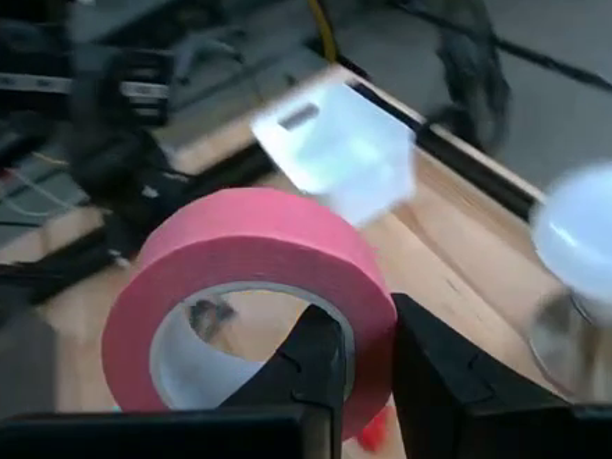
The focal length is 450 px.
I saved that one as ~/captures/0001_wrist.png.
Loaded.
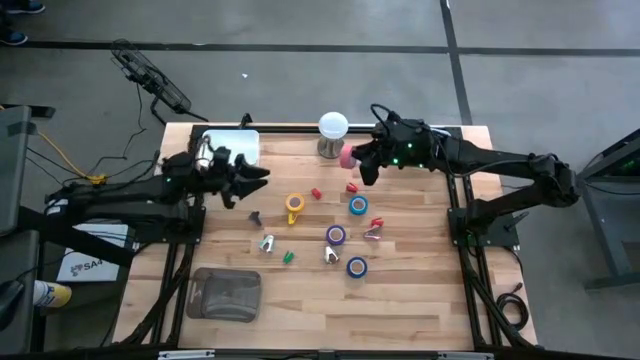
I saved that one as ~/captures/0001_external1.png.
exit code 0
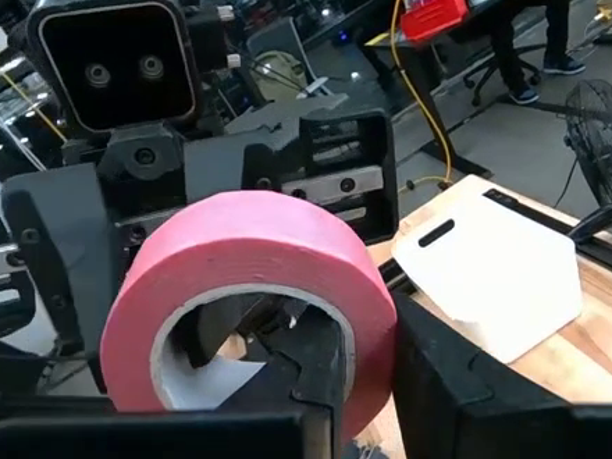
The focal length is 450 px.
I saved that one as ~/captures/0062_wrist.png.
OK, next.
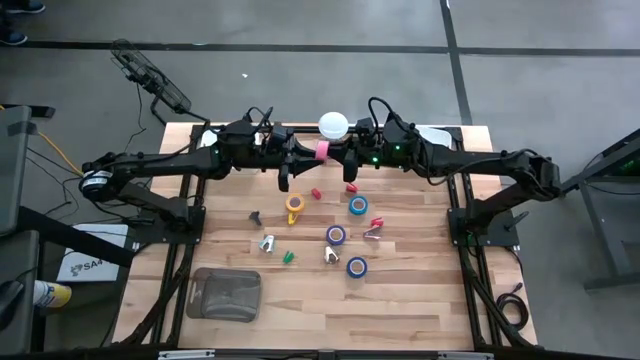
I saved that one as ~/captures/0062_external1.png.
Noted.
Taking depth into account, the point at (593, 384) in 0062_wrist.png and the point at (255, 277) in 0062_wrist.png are 41.8 centimeters apart.
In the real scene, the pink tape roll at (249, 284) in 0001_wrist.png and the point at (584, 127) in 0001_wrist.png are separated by 195.7 centimeters, point to point.
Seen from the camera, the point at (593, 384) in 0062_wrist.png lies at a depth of 38.3 centimeters.
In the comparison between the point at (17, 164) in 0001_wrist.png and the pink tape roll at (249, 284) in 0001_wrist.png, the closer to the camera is the pink tape roll at (249, 284) in 0001_wrist.png.
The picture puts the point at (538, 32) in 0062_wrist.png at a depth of 315.1 centimeters.
